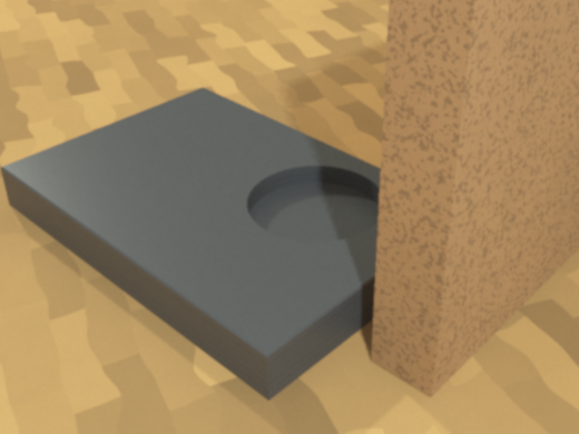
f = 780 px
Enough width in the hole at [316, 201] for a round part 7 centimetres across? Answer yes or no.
no
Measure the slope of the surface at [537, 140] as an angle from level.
90°
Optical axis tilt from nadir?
55°
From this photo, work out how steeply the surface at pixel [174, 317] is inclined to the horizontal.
90°
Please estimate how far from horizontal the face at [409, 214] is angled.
90°
